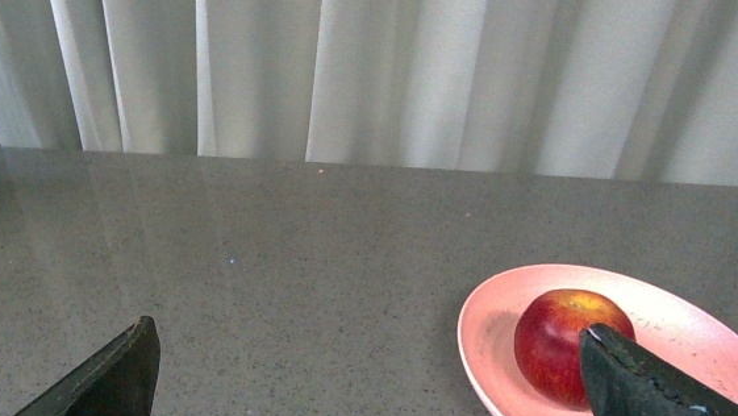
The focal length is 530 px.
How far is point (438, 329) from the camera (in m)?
0.447
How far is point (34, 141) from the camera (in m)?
0.769
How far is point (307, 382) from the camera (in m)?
0.396
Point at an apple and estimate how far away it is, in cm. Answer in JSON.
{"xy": [562, 338], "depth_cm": 35.3}
